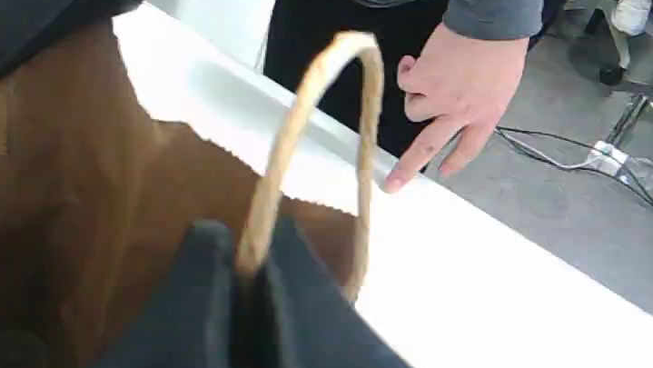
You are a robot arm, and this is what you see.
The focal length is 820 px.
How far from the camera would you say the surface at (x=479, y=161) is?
I'd say 235 cm.
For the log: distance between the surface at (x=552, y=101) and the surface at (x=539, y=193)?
61 cm or so.
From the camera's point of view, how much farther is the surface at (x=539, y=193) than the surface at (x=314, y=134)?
Looks like 155 cm.
